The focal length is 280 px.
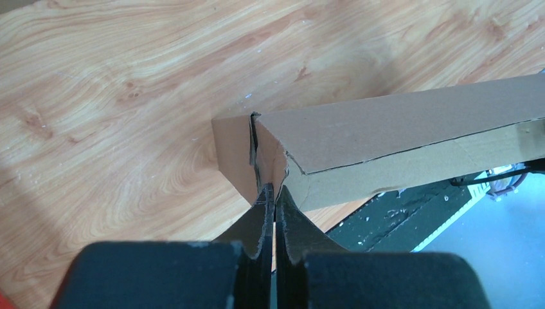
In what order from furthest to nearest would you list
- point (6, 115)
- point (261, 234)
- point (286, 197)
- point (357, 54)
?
point (357, 54), point (6, 115), point (286, 197), point (261, 234)

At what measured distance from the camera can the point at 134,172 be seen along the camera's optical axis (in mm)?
296

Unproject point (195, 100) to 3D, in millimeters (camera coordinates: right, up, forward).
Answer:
(-91, 63, 309)

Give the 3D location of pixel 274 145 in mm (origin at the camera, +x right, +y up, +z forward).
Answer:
(-1, 6, 145)

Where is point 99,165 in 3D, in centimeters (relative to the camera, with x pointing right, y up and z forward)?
(-18.4, -0.9, 28.4)

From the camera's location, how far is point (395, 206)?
0.422m

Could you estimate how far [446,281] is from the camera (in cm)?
3.1

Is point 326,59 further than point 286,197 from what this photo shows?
Yes

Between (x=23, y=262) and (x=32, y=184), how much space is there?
79 millimetres

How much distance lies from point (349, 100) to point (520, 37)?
36.1cm

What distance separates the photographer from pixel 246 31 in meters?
0.318

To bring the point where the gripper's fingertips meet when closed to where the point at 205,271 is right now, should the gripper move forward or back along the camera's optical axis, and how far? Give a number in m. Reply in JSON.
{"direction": "back", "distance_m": 0.118}

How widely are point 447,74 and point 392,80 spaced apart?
108 mm

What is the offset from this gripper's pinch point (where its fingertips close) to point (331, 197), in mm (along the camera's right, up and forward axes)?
(31, -5, 4)

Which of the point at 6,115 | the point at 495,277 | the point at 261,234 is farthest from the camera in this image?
the point at 495,277

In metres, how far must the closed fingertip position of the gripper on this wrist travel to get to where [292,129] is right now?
0.036

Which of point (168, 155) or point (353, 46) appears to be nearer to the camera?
point (168, 155)

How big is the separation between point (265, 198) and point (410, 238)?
399 mm

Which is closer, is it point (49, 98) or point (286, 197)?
point (286, 197)

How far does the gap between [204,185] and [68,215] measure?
0.451 ft

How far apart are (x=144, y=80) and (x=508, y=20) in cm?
57.0

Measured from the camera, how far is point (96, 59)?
0.273 m

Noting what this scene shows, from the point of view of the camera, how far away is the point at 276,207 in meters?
0.109

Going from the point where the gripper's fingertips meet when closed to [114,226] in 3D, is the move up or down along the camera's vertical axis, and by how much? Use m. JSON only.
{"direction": "down", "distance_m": 0.057}

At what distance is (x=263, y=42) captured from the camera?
1.071 ft

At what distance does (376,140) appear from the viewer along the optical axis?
0.494 feet

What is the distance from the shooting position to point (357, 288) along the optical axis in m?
0.030
